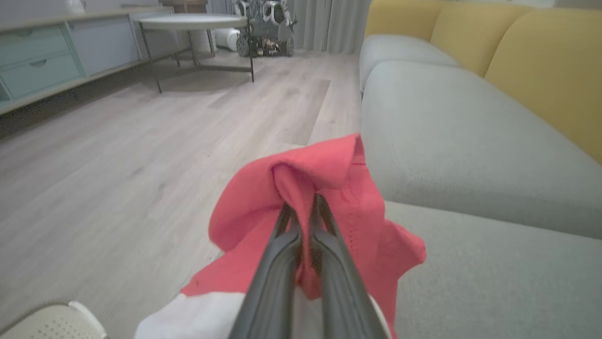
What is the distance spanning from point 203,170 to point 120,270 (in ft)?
1.60

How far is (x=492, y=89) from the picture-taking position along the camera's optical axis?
3.143 ft

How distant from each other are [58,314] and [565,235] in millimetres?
903

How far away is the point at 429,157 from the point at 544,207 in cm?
23.7

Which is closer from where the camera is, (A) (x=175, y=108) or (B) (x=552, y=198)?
(B) (x=552, y=198)

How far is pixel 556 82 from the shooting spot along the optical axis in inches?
30.56

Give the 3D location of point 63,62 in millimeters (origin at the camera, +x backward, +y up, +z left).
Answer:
(-1377, 639, 1410)

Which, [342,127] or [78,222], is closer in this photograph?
[78,222]

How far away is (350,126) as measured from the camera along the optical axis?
1.45 meters

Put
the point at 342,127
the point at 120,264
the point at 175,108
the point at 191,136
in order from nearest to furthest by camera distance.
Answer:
the point at 120,264 → the point at 191,136 → the point at 342,127 → the point at 175,108

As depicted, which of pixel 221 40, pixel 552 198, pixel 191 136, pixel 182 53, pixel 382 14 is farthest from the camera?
pixel 221 40

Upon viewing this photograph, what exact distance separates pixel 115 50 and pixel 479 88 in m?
2.24

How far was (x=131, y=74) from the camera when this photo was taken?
7.074 ft

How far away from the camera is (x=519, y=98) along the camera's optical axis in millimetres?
946

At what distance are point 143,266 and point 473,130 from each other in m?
0.97

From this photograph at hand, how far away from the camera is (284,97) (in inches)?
70.38

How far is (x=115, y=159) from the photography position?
1.07 m

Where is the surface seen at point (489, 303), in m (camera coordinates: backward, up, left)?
(-0.230, -0.140, -0.197)

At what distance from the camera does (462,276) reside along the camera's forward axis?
258 millimetres

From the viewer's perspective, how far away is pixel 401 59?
1.41 m

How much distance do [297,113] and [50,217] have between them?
4.148ft

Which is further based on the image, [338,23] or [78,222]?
[338,23]

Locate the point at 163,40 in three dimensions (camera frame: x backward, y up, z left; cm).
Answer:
(-208.5, 112.8, 119.3)
